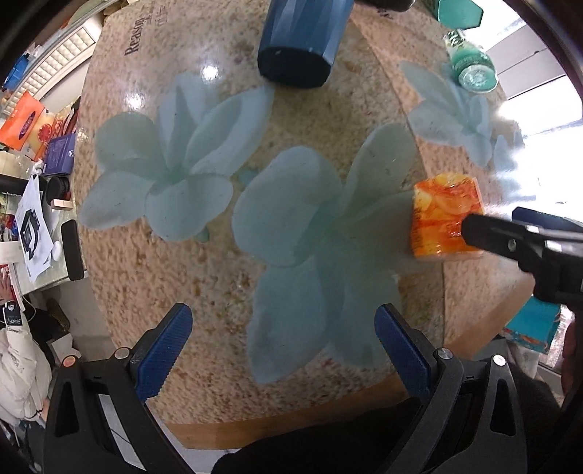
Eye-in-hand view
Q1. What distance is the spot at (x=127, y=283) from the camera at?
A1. 15.3 cm

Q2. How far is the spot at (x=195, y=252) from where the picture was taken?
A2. 15.8 cm

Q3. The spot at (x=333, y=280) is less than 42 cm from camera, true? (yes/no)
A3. yes

